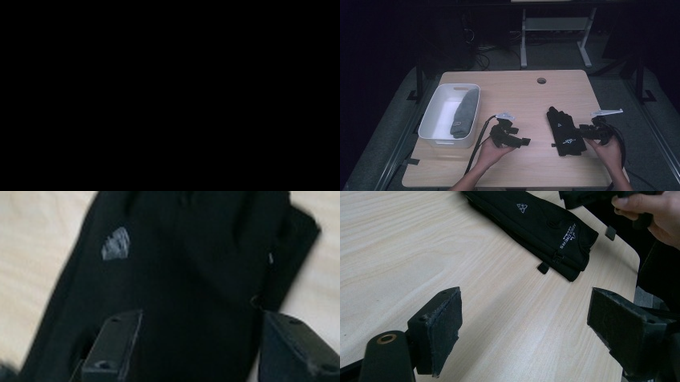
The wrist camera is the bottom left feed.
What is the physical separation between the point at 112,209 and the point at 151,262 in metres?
0.04

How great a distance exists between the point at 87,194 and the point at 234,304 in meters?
0.12

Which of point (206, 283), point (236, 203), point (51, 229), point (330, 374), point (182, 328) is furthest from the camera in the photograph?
point (51, 229)

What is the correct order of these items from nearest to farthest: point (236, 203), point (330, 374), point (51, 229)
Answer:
point (330, 374) → point (236, 203) → point (51, 229)

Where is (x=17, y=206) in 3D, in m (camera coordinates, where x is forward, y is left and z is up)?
(0.228, 0.097, 0.051)

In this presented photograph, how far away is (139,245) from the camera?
0.16m

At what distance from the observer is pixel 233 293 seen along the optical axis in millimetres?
154

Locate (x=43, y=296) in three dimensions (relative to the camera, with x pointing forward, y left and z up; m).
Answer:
(0.189, 0.068, -0.005)

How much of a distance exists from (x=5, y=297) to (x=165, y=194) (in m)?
0.10

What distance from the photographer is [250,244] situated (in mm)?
168

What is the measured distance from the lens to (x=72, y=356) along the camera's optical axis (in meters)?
0.15

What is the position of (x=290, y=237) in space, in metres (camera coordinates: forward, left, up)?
(0.171, -0.057, 0.023)

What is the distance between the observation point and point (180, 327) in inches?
5.33

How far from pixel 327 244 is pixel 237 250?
0.138 ft

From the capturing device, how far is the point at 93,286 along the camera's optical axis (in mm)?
166

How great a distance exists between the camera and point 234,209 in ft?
0.57

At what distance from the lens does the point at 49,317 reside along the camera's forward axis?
0.585 feet

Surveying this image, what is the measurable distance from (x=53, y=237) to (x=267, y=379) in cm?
15.7

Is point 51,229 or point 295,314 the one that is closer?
point 295,314

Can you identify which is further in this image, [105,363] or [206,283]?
[206,283]

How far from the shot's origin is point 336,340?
0.14 m

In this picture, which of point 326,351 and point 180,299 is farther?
point 180,299
